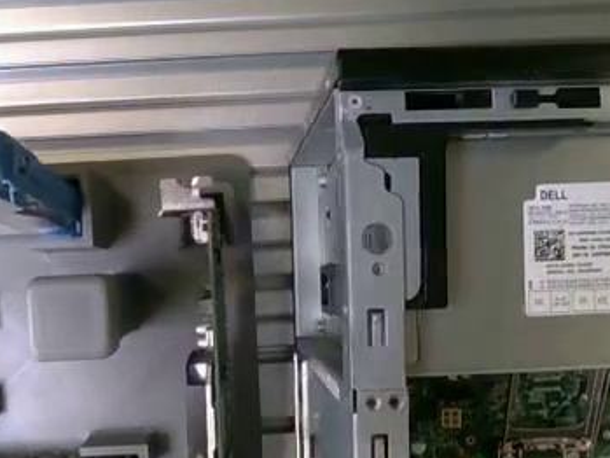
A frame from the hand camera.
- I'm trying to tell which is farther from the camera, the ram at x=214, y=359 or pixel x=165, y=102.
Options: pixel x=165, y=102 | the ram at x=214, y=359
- pixel x=165, y=102
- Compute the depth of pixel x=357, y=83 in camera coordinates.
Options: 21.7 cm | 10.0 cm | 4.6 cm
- 21.7 cm
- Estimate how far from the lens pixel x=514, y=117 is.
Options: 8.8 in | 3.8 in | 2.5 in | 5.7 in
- 8.8 in
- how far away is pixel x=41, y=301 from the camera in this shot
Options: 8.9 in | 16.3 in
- 8.9 in
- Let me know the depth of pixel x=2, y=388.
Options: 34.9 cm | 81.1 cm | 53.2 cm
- 34.9 cm
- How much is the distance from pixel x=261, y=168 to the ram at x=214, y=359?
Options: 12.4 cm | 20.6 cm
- 12.4 cm
